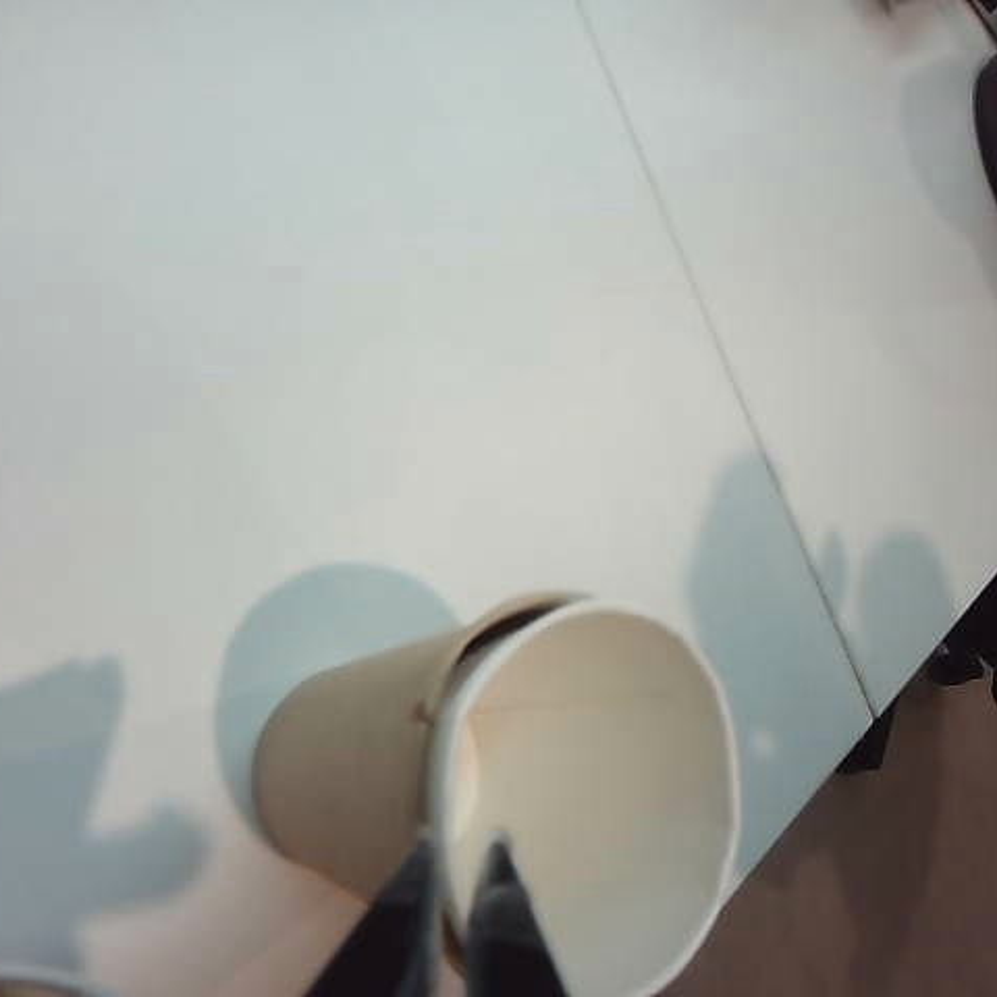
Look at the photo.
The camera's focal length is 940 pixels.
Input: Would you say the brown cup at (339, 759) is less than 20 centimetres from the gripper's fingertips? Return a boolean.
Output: True
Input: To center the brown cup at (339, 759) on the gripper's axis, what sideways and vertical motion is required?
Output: Left by 3.6 centimetres, down by 6.4 centimetres
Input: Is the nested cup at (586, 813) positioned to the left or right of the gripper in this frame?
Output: Right!
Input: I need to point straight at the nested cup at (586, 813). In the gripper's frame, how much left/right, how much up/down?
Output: Right by 1.6 centimetres, down by 8.7 centimetres
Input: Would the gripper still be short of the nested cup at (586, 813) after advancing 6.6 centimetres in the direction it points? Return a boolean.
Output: True
